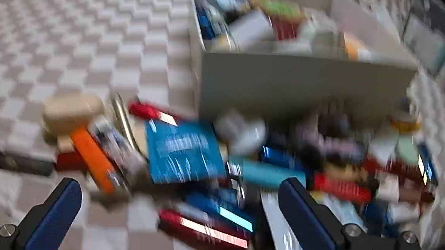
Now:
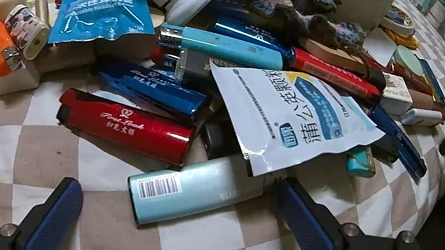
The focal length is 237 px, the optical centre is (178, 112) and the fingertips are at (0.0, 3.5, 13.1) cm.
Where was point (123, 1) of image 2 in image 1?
[201, 143]
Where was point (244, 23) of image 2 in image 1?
[283, 150]
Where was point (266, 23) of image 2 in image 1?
[298, 152]
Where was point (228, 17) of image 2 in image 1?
[272, 146]
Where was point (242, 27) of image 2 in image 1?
[281, 155]
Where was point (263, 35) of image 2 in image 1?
[295, 160]
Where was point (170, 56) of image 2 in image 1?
[232, 181]
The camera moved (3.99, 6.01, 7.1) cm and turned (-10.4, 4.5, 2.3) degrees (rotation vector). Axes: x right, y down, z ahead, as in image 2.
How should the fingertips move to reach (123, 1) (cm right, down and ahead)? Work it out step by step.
Match in image 1: (201, 143)
Lens distortion: too large to triangulate
Estimated depth ≈ 13.7 cm
Right of the camera ≈ -3.5 cm
Down from the camera ≈ -7.2 cm
Offset = (right, down, depth) - fingertips = (-3.5, -7.2, 13.7) - (0.0, 3.5, 13.1) = (-3.5, -10.7, 0.6) cm
Between the fingers? no
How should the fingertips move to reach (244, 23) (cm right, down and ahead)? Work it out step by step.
Match in image 1: (283, 150)
Lens distortion: too large to triangulate
Estimated depth ≈ 16.2 cm
Right of the camera ≈ 4.9 cm
Down from the camera ≈ -6.7 cm
Offset = (right, down, depth) - fingertips = (4.9, -6.7, 16.2) - (0.0, 3.5, 13.1) = (4.9, -10.2, 3.1) cm
Between the fingers? no
